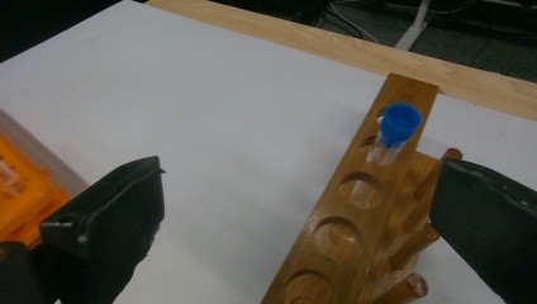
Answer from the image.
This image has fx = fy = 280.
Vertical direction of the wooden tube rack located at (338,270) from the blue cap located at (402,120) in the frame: down
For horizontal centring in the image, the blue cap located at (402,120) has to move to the left.
